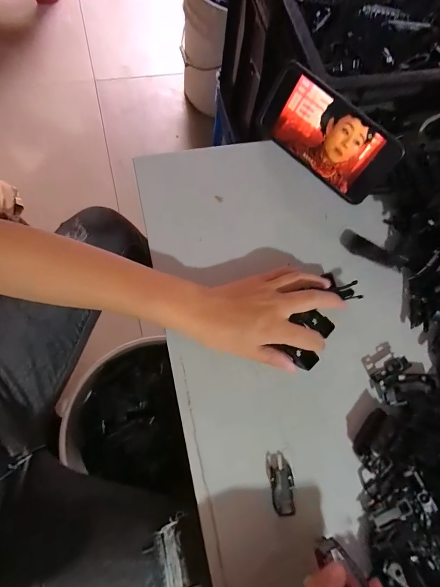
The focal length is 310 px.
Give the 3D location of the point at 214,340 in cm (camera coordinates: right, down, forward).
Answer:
(-0.6, 4.5, 30.2)

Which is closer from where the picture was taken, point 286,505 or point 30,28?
point 286,505

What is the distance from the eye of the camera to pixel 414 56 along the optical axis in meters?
0.442

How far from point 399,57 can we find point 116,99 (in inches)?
42.00

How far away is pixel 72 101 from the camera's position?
3.933 feet

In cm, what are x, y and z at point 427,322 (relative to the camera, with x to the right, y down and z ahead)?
(23.6, 3.3, 35.5)

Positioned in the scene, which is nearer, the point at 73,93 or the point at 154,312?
the point at 154,312

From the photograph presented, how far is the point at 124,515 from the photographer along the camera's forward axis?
0.390 m

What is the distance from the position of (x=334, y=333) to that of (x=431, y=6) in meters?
0.536

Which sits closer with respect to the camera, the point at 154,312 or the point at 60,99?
the point at 154,312

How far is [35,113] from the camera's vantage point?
121.8cm

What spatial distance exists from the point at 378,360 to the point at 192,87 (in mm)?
1076

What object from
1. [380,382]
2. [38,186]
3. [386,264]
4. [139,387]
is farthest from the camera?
[38,186]

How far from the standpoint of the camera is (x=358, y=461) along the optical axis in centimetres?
31.0

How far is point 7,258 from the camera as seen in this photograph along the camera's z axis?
0.258m

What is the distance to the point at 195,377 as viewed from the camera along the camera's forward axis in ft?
1.040

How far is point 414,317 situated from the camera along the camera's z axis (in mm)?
359

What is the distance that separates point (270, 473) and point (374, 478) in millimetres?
103

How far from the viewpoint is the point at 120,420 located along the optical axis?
504 millimetres

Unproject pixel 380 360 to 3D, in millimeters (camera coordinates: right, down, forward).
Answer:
(176, 73, 343)

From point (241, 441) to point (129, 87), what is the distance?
4.295ft

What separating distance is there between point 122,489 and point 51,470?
9.8cm

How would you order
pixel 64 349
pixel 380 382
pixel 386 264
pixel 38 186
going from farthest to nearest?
pixel 38 186 > pixel 64 349 > pixel 386 264 > pixel 380 382
